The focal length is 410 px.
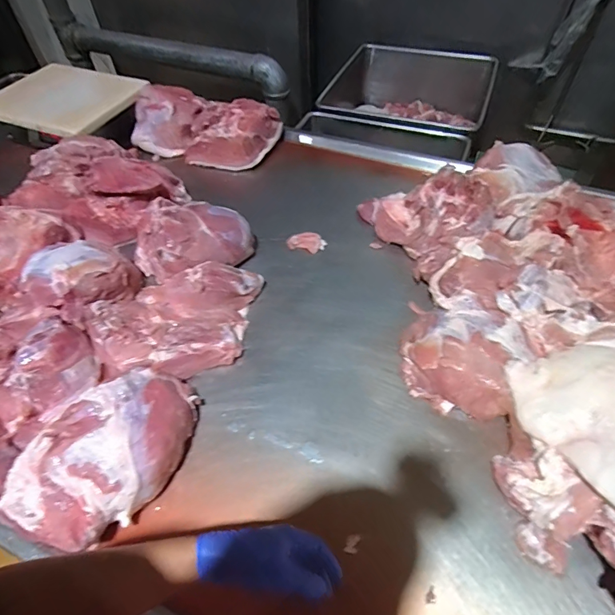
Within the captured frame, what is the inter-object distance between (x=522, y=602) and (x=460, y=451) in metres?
0.194

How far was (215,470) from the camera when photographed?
0.633m

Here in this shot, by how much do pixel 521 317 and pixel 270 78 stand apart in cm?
155.8

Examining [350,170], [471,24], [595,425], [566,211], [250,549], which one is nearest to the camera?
[250,549]

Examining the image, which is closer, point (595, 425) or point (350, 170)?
point (595, 425)

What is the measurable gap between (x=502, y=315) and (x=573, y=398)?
17.6 cm

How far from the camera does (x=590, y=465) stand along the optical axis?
517 mm

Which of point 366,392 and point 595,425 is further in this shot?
point 366,392

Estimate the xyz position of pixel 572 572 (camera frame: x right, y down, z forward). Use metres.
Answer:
(0.344, 0.344, 0.534)

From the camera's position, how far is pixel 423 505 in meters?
0.596

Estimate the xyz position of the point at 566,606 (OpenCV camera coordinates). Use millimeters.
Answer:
(323, 374, 514)

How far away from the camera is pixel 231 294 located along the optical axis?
78.2 centimetres

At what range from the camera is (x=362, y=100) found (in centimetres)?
201.4

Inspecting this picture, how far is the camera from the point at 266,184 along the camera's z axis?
1.128 m

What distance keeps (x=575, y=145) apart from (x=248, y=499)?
1.995 meters

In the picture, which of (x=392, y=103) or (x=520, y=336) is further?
(x=392, y=103)

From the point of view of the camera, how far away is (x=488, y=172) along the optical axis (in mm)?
881

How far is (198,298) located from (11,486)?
1.259 ft

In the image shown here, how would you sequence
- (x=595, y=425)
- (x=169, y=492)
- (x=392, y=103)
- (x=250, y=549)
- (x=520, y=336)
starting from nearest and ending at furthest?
1. (x=250, y=549)
2. (x=595, y=425)
3. (x=169, y=492)
4. (x=520, y=336)
5. (x=392, y=103)

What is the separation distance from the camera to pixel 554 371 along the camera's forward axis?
0.616m

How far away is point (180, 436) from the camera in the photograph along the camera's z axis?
24.86 inches

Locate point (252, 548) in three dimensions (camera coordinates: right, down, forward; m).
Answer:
(-0.060, 0.262, 0.448)

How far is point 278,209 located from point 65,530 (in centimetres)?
83.7
